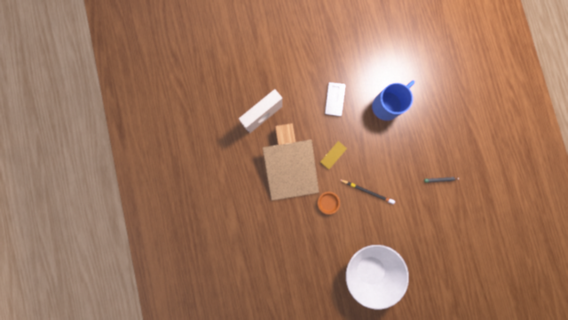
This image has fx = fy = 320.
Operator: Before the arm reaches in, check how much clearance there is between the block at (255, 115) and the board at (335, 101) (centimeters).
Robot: 11.4
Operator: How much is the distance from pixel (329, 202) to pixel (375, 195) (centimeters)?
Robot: 11.9
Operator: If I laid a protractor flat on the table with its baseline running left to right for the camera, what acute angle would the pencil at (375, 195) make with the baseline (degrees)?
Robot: 23
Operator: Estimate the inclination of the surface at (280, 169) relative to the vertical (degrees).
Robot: 74
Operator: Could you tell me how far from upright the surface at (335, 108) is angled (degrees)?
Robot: 90
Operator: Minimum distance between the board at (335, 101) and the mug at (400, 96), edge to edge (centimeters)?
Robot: 7.8
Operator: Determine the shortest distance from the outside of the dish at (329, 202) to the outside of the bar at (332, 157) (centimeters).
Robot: 5.7
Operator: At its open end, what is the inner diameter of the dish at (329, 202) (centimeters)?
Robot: 4.9
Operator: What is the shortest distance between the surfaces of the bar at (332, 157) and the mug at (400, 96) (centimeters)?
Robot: 11.7
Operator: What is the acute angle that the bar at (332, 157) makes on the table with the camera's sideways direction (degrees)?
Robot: 49
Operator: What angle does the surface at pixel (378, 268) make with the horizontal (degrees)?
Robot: 1
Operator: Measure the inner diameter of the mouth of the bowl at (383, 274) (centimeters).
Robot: 14.1
